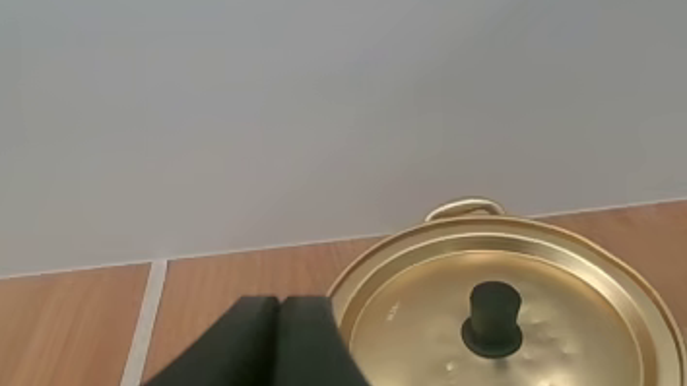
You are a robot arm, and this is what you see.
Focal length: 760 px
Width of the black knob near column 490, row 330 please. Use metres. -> 0.025 m
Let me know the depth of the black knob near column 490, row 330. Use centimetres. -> 33.3 cm
